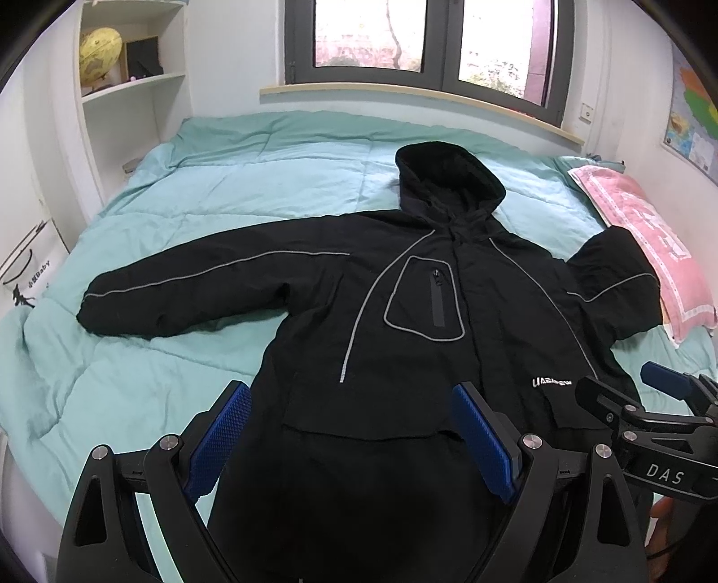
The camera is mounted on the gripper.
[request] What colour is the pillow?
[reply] Pink with white edging
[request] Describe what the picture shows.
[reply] A black hooded jacket is spread out on a bed with a light teal quilt below a window, with gripper jaws with blue pads in the foreground.
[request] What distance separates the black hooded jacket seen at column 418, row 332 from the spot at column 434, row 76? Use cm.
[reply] 95.4 centimeters
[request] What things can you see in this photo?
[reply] There is a hooded jacket, a quilt, a pillow, a globe on a shelf, a white bag, a window, a wall map and gripper parts.
